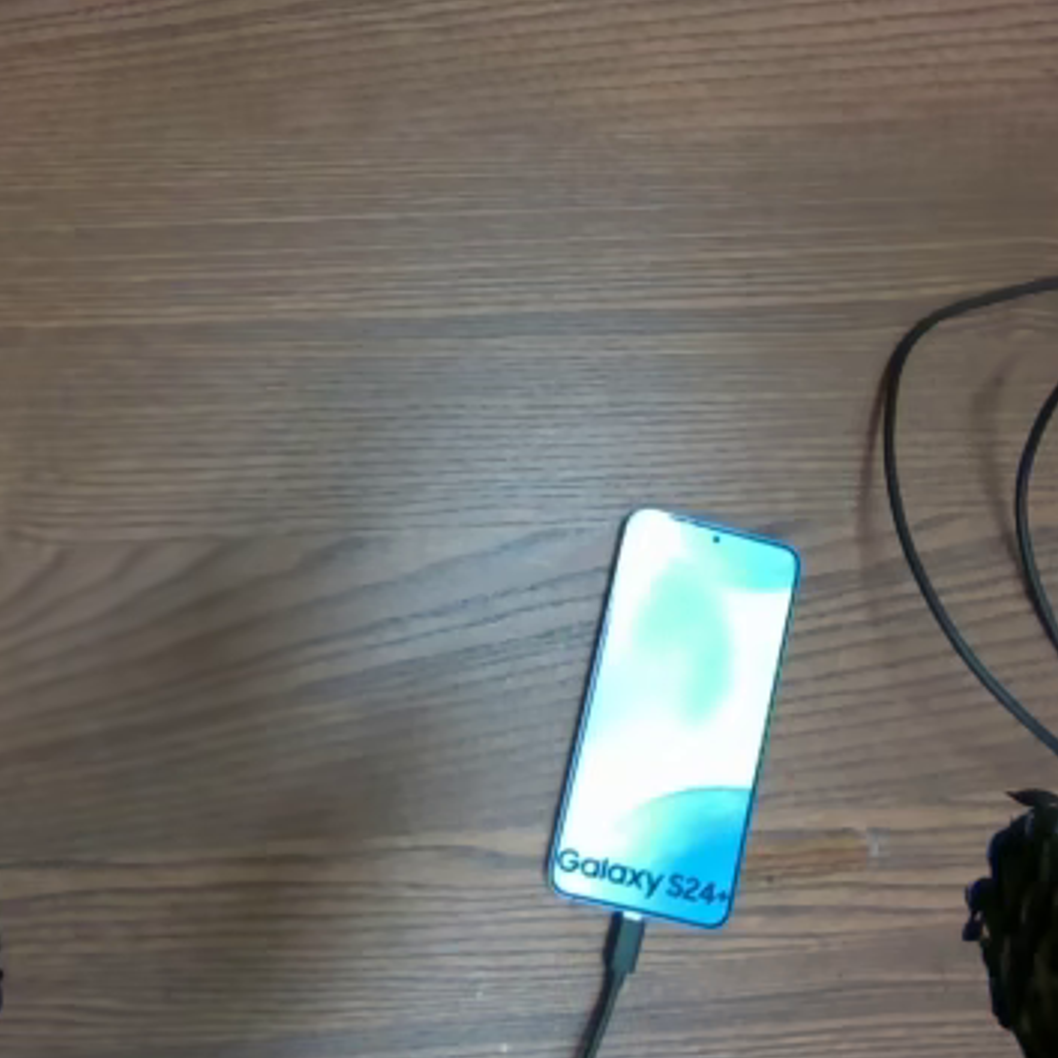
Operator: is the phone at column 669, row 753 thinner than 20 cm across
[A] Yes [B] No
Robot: A
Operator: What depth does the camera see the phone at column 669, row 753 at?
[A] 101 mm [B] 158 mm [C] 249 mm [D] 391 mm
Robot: D
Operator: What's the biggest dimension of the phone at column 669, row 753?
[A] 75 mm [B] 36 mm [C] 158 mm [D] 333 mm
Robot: C
